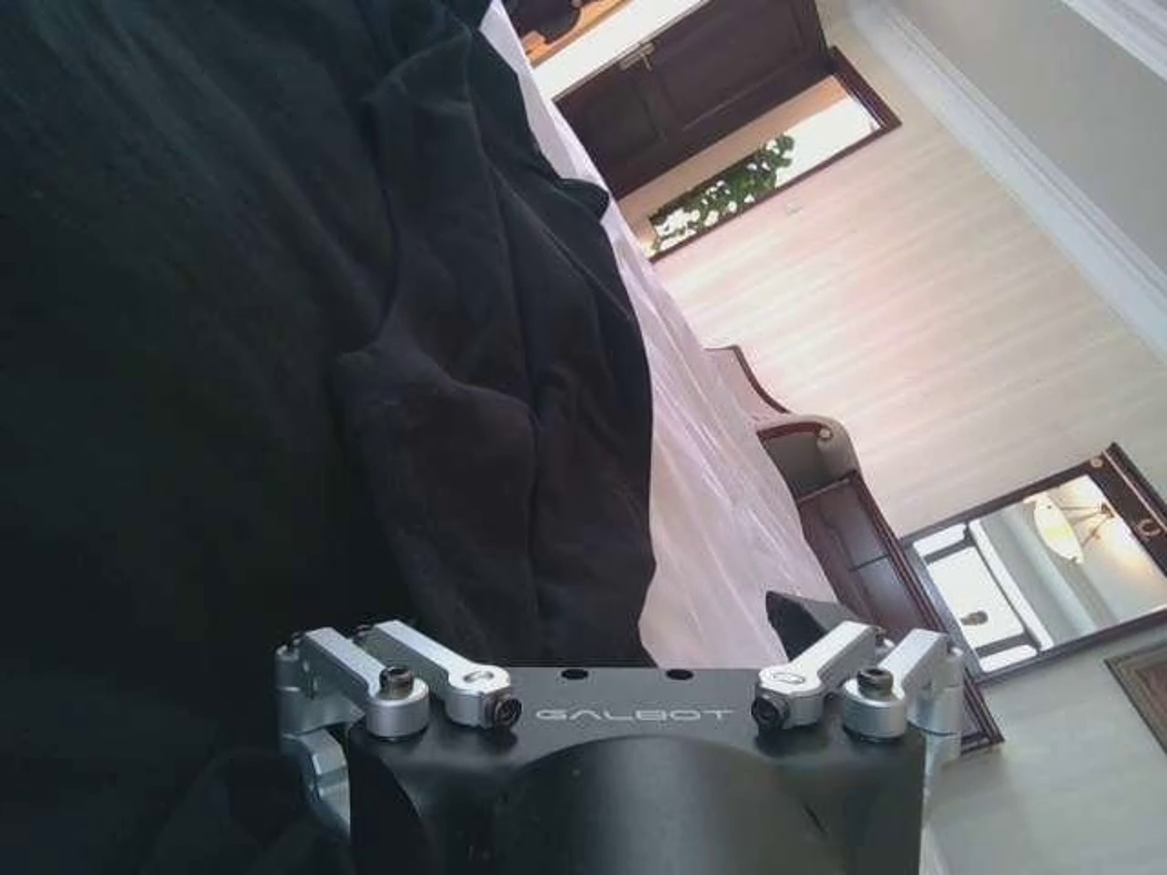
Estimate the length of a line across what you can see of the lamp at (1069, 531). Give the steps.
True size ≈ 22.3 cm
Opposite edges: (1065, 558), (1074, 508)
Size in the image = √((1074 − 1065)² + (558 − 508)²) = 51 px
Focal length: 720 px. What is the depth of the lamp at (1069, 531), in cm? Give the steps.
Depth = focal length × true size / size in the image = 720 × 22.3 / 51 = 314.8 cm
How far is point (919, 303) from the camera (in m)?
3.801
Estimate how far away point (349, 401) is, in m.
0.202
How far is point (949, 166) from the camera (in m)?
4.043
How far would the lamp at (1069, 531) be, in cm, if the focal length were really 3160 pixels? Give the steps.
Depth = focal length × true size / size in the image = 3160 × 22.3 / 51 = 1381.7 cm
